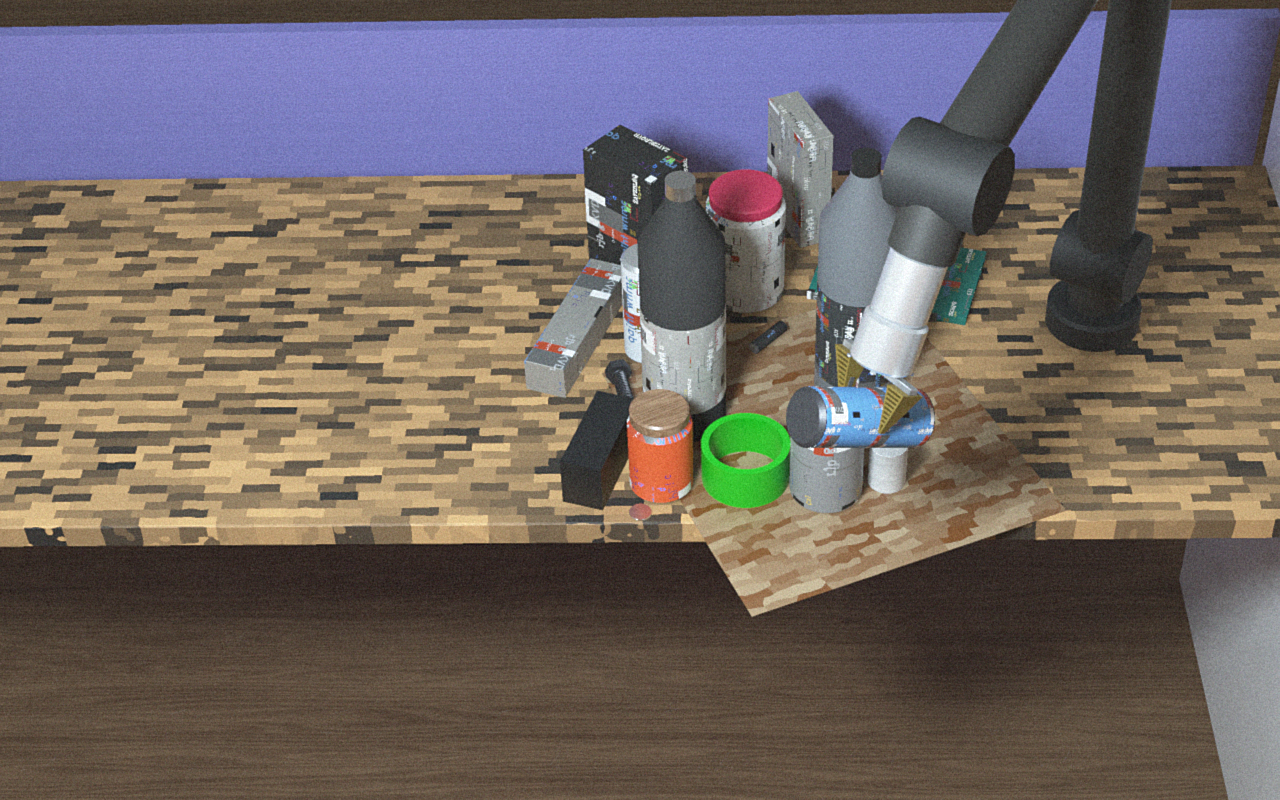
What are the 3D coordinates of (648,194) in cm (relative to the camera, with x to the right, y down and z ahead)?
(0.9, -22.4, 239.0)

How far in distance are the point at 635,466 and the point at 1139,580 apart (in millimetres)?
1193

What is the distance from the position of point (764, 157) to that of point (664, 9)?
1.586 metres

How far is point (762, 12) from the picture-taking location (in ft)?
14.057

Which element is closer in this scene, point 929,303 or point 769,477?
point 929,303

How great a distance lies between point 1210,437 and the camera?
7.521 feet

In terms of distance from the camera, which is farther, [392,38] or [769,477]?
[392,38]

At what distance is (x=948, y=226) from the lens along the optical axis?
1819mm

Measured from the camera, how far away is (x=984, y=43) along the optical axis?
2.667m

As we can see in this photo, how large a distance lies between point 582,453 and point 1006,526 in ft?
1.422

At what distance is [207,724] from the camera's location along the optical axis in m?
3.000

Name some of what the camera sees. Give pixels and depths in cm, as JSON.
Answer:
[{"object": "block", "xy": [596, 452], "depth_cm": 221.9}, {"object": "coin", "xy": [640, 512], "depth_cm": 223.2}]

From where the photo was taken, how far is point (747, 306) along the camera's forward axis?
2.448m

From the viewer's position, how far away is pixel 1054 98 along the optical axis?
8.923 ft

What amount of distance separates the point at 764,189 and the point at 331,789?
41.77 inches

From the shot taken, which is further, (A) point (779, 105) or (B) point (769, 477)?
(A) point (779, 105)

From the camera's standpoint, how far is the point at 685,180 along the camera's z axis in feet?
6.990

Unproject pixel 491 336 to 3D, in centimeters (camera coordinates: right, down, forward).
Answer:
(-16.6, -7.1, 244.6)
